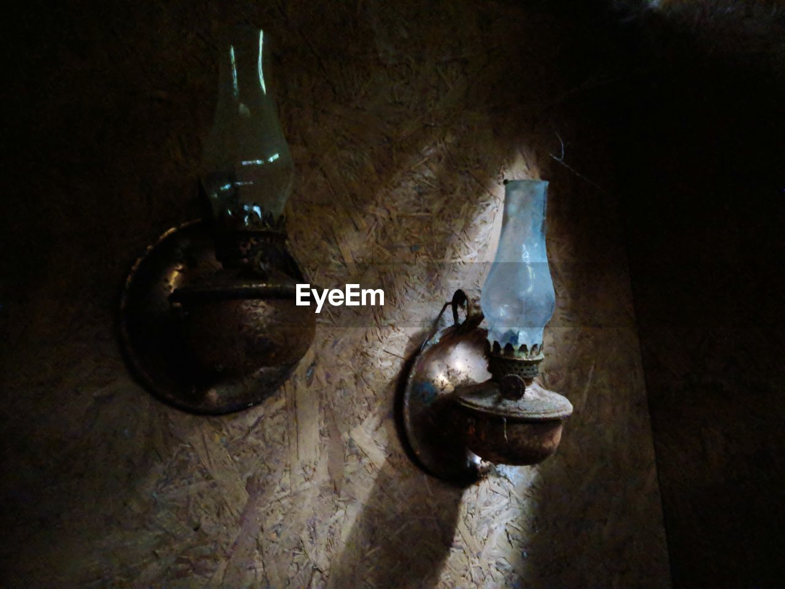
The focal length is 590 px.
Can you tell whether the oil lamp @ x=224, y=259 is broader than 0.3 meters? Nope
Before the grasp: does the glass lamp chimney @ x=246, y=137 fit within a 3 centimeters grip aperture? Nope
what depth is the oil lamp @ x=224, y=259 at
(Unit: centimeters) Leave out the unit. 49.9
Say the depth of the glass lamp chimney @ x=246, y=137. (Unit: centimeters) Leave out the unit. 50.5
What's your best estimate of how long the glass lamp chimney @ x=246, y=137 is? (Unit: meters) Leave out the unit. 0.175
